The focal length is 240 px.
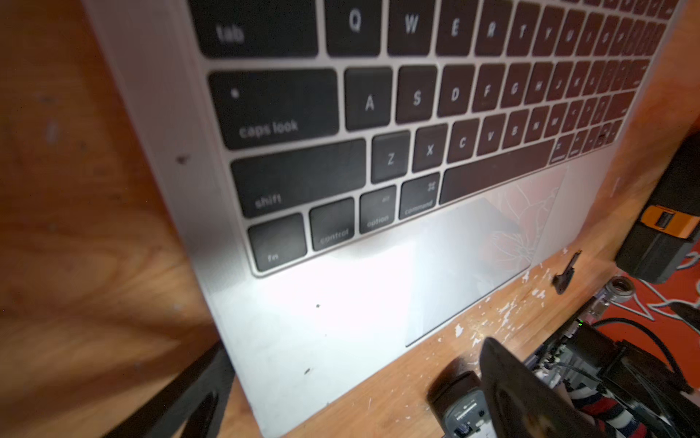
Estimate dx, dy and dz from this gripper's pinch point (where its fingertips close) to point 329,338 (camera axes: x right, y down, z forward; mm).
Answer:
(-12, 5, 20)

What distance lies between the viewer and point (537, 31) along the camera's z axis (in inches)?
4.02

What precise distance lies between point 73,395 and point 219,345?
1.55 inches

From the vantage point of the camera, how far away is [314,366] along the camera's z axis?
119mm

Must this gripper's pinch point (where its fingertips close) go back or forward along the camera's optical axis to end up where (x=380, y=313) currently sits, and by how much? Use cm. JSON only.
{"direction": "forward", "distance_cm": 3.4}

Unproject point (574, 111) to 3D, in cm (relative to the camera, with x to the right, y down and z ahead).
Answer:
(13.4, -5.7, 14.9)

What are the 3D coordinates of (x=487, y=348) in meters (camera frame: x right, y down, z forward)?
(0.049, 0.047, 0.091)

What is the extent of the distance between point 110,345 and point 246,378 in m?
0.046

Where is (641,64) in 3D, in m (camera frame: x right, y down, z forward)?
(0.202, -0.097, 0.172)

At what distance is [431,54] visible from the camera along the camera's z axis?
0.079 meters

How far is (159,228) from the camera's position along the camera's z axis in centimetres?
6.7

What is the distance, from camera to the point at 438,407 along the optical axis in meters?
0.230

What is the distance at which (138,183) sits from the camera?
61mm

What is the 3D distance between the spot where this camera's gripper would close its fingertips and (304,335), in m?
0.024

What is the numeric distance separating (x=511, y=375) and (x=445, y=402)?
19.2cm

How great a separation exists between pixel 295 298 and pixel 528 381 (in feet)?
0.257

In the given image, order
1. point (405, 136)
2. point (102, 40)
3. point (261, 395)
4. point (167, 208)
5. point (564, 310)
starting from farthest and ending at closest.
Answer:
point (564, 310), point (261, 395), point (405, 136), point (167, 208), point (102, 40)

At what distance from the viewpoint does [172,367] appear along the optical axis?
0.281 feet

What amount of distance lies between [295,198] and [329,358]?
87 millimetres

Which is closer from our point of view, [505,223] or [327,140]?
[327,140]

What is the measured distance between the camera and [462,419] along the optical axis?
23.8cm

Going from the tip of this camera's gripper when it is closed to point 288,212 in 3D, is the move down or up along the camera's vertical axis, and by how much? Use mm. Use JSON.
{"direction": "up", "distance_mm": 50}

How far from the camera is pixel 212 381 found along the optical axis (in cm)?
7.9

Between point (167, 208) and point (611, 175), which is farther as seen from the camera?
point (611, 175)

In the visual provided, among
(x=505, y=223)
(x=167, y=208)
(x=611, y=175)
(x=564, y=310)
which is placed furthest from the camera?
(x=564, y=310)

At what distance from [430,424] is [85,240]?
35.6cm

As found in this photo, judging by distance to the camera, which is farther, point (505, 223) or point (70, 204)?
point (505, 223)
